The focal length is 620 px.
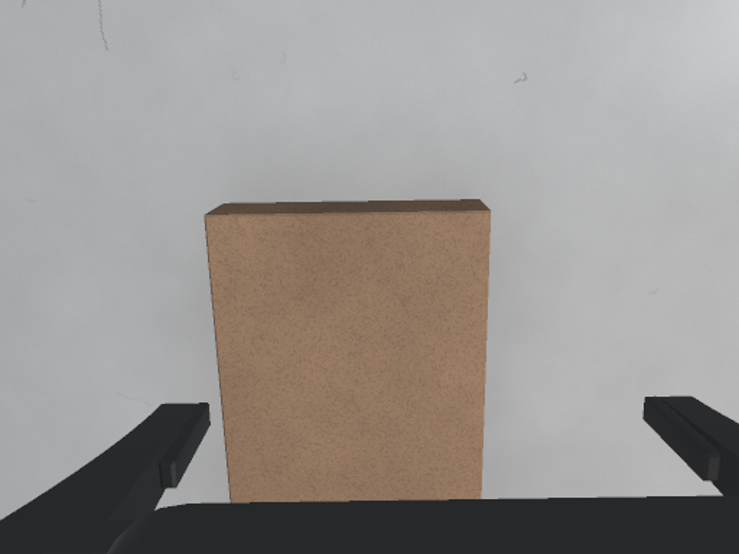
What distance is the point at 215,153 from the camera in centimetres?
23.1

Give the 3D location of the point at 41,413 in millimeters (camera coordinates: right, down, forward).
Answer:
(-140, 58, 262)

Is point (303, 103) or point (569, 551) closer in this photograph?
point (569, 551)

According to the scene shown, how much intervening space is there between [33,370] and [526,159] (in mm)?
217

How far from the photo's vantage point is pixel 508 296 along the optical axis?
0.798ft

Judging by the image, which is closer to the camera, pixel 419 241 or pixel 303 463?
pixel 419 241

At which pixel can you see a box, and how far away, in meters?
(351,348), 0.220 meters

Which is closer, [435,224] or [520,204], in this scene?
[435,224]

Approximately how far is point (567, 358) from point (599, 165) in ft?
0.255

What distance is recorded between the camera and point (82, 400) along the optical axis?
260 mm

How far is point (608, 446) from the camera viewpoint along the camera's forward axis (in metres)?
0.260

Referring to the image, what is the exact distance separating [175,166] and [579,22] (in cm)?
15.6

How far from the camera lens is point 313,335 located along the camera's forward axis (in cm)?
21.9

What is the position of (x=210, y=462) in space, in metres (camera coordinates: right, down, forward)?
(-0.069, 0.080, 0.266)

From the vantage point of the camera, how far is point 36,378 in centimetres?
25.8

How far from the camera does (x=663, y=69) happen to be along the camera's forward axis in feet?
0.720

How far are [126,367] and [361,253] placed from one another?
117 millimetres

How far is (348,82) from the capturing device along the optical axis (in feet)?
0.732
